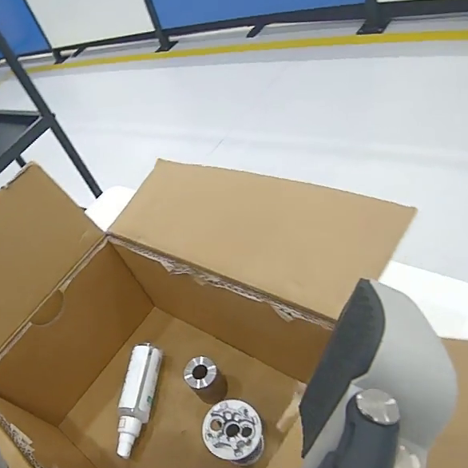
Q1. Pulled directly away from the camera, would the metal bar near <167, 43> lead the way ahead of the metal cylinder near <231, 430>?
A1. yes

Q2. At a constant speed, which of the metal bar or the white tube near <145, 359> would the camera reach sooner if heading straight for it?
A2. the white tube

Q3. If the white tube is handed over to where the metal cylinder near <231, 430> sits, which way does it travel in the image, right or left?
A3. right

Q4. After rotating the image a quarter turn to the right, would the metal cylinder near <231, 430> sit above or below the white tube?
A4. below

